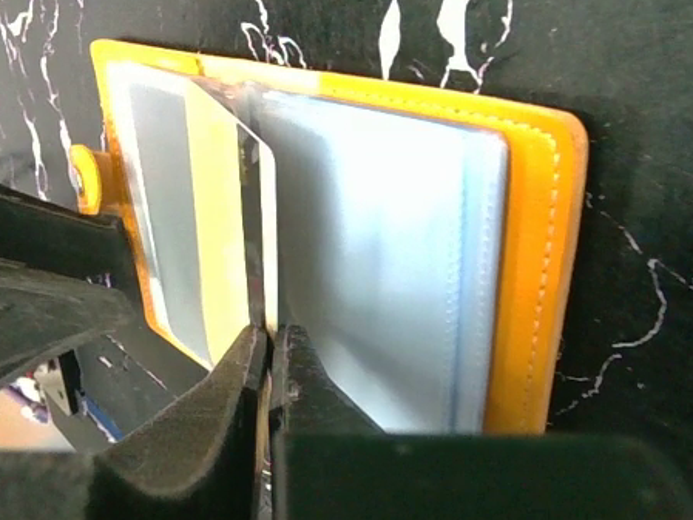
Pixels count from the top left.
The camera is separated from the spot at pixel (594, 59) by 4.0 inches.
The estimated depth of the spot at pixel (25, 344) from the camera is 7.6 inches.
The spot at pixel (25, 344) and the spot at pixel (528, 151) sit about 6.2 inches from each other.
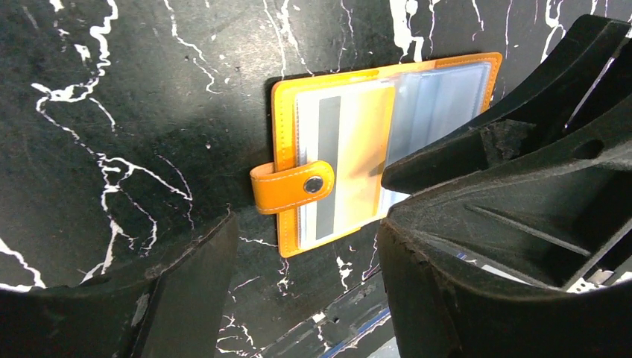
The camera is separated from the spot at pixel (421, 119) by 7.5 inches.
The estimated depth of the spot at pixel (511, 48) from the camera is 8.6 inches.
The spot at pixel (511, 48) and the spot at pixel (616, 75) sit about 3.7 inches from each other.
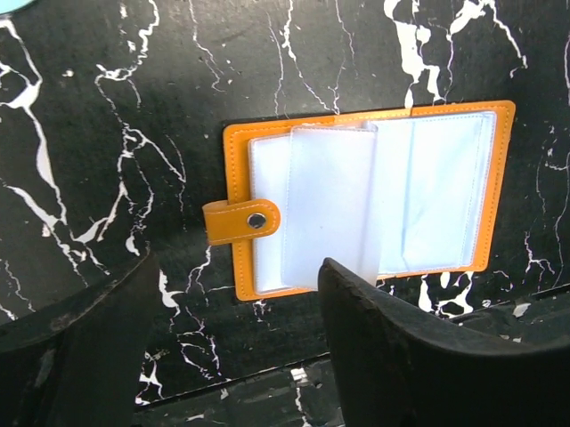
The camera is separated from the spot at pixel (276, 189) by 7.9 inches.
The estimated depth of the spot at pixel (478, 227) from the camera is 9.6 inches.
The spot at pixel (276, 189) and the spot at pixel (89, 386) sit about 5.4 inches from each other.
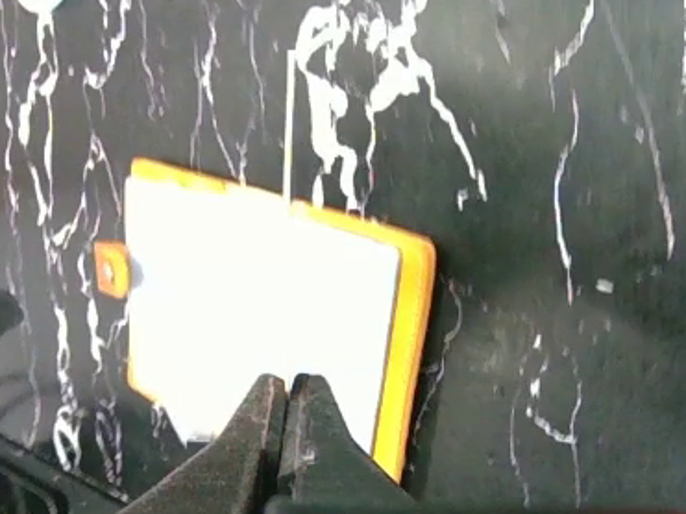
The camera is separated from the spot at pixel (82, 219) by 15.3 inches.
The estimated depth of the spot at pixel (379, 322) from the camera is 9.9 inches.
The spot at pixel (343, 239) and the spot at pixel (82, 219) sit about 7.1 inches from each other.
